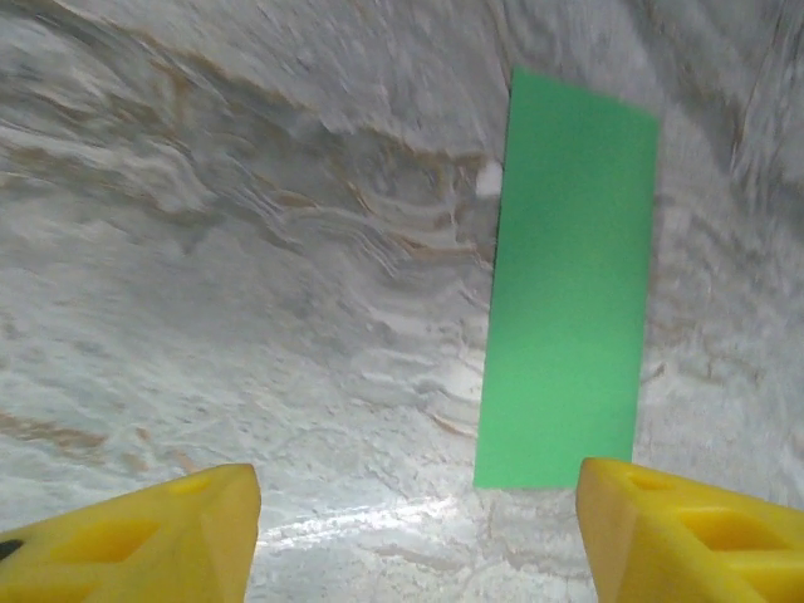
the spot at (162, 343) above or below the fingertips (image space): Above.
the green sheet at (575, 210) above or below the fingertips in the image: Above.
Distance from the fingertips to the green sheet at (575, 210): 19.7cm.
